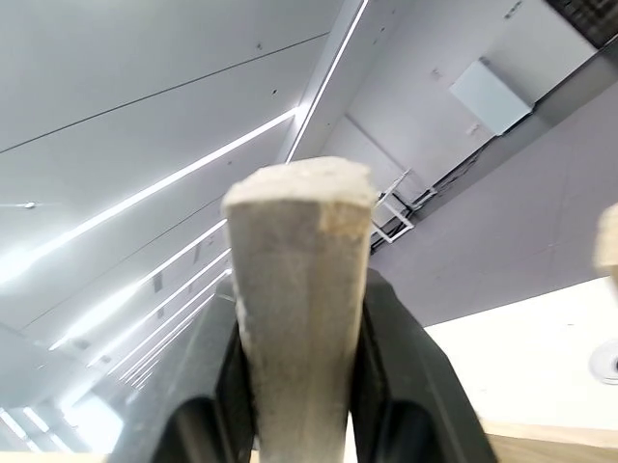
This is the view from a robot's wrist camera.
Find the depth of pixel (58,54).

155.2 centimetres

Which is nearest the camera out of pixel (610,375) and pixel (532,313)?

pixel (610,375)

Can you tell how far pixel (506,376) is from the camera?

37.5 centimetres

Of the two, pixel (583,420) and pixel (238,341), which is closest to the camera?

pixel (238,341)

